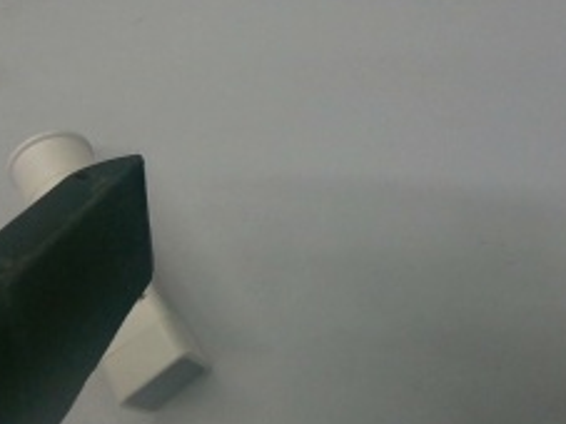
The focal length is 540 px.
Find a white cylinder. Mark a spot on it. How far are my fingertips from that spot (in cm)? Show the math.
Where the fingertips would meet: at (373, 178), depth ≈ 11.2 cm
White cylinder: at (53, 153), depth ≈ 16.7 cm
Forward = object depth − fingertip depth = 16.7 − 11.2 = 5.5 cm
Right of the fingertips ≈ -9.4 cm
Down from the fingertips ≈ -0.4 cm
Straight-line distance = √(forward² + right² + down²) = √(5.5² + (-9.4)² + (-0.4)²) = 10.9 cm
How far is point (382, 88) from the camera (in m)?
0.19
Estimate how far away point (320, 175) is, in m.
0.18
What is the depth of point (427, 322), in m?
0.15
